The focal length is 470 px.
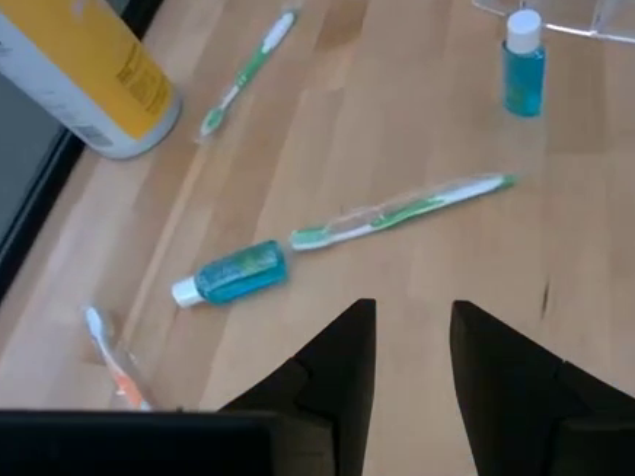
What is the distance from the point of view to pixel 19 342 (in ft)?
1.451

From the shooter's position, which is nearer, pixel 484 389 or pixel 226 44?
pixel 484 389

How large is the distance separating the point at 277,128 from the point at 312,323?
20.4cm

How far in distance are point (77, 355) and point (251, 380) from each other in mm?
163

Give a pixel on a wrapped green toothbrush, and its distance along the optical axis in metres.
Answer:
(399, 211), 0.374 metres

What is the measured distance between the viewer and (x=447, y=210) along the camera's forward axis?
1.206 ft

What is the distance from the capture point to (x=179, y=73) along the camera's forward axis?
21.76 inches

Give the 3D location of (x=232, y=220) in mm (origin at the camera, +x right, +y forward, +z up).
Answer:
(-75, 431, 16)

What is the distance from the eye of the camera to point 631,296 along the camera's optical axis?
0.295 metres

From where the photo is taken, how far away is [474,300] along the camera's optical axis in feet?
1.076

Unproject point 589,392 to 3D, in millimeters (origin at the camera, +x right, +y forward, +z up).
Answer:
(37, 61, -21)

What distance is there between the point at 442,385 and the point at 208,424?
0.301m

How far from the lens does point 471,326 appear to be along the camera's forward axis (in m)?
0.087

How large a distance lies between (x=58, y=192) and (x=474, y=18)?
462mm

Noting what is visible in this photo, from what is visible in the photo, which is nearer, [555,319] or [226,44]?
[555,319]

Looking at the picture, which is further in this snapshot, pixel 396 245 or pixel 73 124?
pixel 73 124

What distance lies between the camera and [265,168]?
0.447 metres

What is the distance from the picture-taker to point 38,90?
43.2cm
